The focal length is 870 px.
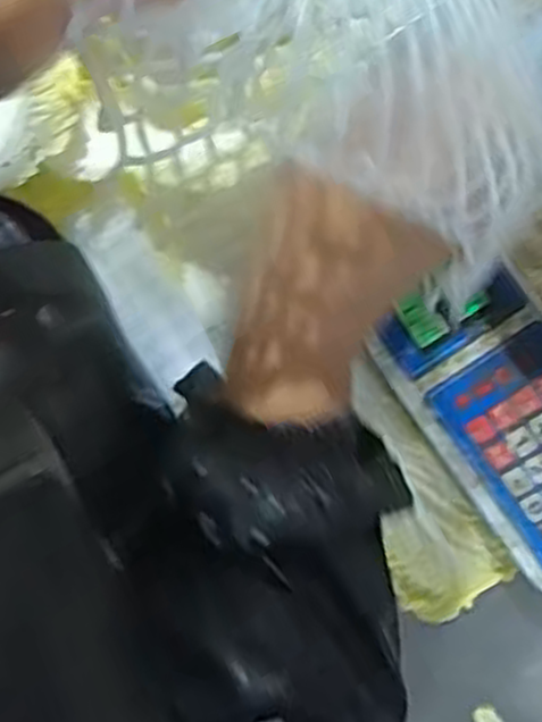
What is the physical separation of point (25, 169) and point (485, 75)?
10.65 inches

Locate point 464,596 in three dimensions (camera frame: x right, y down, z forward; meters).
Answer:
(0.122, 0.141, 0.587)

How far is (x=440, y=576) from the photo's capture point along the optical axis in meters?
0.586

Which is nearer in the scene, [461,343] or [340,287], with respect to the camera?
[340,287]

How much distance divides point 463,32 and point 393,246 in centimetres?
7.5

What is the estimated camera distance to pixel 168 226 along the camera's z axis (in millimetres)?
536

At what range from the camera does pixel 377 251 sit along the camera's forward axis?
294mm

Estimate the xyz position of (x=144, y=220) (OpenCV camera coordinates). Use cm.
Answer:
(-7.8, -8.9, 54.0)

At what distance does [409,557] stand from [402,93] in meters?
0.397

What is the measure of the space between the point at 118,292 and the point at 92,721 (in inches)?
13.79

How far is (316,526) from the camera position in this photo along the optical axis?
304 millimetres

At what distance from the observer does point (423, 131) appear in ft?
0.827

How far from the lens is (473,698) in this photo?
0.604 m

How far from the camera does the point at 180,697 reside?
303 mm

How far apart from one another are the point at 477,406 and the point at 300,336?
27.0 cm

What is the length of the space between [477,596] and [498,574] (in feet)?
0.068

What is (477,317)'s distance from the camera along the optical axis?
0.533 meters

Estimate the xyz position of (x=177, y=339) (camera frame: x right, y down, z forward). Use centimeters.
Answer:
(-5.8, -1.6, 55.8)

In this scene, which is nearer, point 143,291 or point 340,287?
point 340,287

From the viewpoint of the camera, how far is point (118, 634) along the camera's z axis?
0.273 metres
